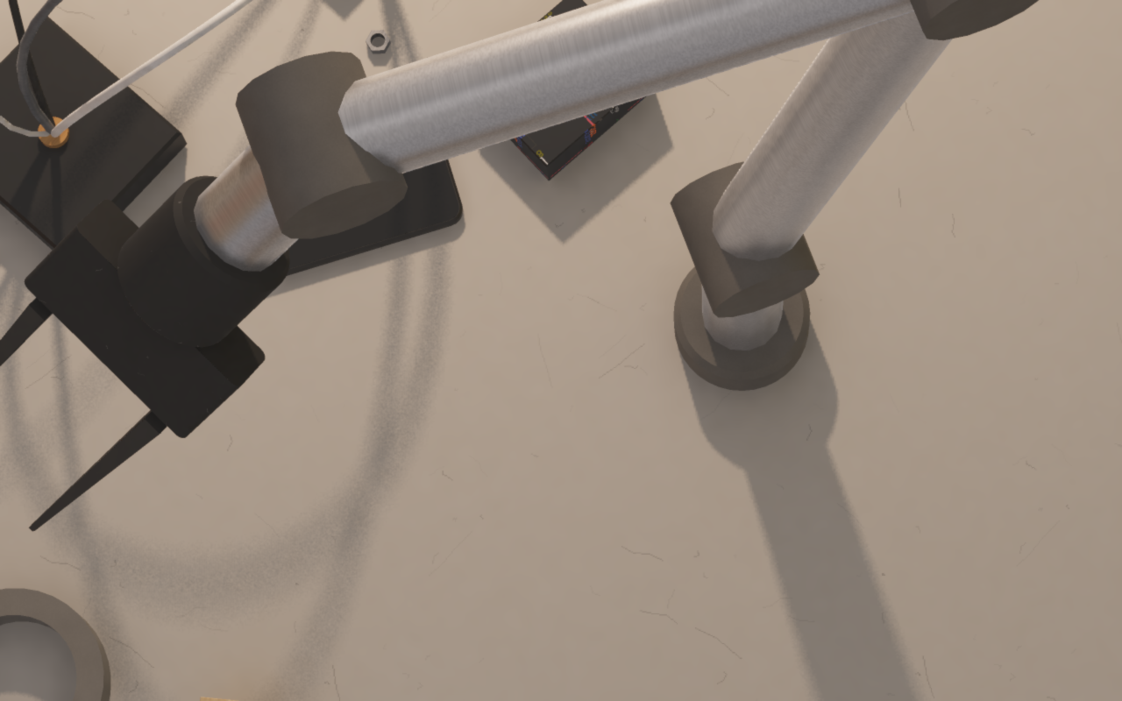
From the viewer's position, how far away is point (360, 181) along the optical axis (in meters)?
1.49

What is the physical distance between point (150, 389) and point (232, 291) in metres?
0.09

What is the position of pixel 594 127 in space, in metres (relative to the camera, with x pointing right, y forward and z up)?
(0.020, 1.987, 0.132)

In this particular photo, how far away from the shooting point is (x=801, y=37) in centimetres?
146.2

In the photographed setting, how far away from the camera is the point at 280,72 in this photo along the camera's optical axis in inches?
59.29

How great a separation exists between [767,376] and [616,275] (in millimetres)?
115

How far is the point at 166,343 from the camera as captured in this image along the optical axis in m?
1.60

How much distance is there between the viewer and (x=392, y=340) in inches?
78.28

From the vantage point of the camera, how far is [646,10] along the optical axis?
4.816 ft

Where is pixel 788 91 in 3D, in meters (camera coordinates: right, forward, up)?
(0.137, 2.014, 0.155)

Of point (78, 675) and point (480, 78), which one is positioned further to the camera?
point (78, 675)

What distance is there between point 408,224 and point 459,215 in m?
0.03

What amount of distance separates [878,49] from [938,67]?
1.653 feet

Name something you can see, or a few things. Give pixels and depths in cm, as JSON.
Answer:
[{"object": "nut", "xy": [378, 34], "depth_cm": 203.0}]

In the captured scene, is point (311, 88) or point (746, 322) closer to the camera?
point (311, 88)

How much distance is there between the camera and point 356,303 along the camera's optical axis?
199.5 cm

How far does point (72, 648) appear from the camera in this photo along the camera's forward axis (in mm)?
1928

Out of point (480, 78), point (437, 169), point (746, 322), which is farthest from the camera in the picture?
point (437, 169)
